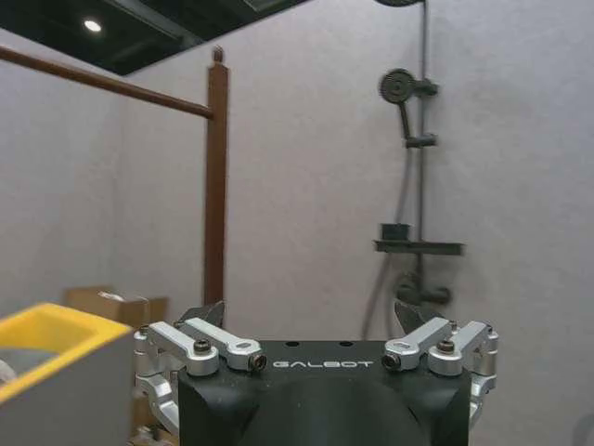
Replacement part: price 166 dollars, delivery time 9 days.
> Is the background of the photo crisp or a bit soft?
The background is a bit soft and blurry.
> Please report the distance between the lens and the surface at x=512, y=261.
approximately 112.0 cm
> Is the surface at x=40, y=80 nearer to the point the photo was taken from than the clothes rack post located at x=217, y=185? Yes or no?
no
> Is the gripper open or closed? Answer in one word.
Open
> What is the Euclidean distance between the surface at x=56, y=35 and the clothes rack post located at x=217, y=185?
approximately 595.2 cm
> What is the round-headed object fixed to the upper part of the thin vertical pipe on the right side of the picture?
It is a dark handheld shower head.
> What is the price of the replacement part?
The replacement part costs 166 dollars.
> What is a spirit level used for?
A spirit level is used to check whether a surface is perfectly horizontal or vertical.
